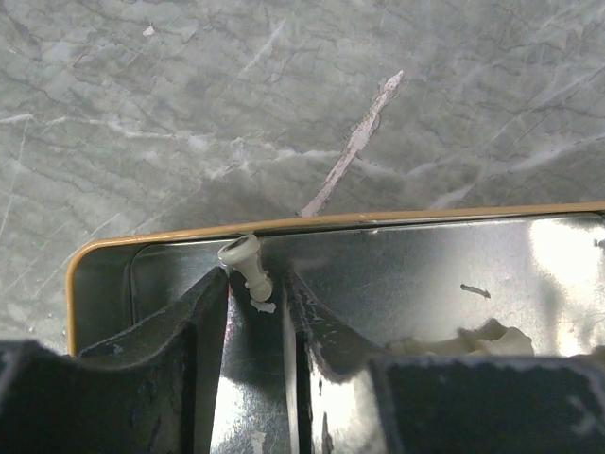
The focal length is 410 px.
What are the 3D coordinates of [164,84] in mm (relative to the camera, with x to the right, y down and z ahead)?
(-57, -58, 163)

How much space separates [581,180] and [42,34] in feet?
0.745

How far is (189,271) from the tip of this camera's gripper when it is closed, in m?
0.027

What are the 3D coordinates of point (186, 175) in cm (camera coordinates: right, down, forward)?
(-4.7, -2.1, 16.2)

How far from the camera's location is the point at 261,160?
16.3 centimetres

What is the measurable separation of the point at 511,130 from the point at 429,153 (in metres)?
0.033

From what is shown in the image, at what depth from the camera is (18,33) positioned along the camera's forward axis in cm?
16.2

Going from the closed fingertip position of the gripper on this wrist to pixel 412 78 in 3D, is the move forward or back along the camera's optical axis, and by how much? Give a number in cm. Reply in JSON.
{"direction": "forward", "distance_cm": 1.8}

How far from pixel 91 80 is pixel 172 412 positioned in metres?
0.147

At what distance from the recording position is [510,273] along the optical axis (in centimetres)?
16.2

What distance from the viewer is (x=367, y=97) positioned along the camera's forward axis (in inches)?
6.52

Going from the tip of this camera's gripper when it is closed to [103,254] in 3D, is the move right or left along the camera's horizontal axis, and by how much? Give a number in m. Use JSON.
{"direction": "left", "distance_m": 0.045}

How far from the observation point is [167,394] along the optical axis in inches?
2.63

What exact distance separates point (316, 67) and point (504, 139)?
0.261 ft

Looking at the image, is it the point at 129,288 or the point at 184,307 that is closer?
the point at 184,307

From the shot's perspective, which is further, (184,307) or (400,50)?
(400,50)

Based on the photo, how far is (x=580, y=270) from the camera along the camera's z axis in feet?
0.534

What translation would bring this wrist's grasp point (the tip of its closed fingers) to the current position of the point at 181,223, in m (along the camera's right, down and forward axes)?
(-0.031, -0.020, 0.013)

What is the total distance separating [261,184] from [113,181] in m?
0.061

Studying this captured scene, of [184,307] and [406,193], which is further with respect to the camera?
[406,193]

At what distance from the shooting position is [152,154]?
0.162m

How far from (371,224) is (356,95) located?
0.053 metres

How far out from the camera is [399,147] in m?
0.165

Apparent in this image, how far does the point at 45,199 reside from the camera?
6.29 inches

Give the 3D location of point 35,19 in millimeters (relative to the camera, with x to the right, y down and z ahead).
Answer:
(-113, -88, 163)
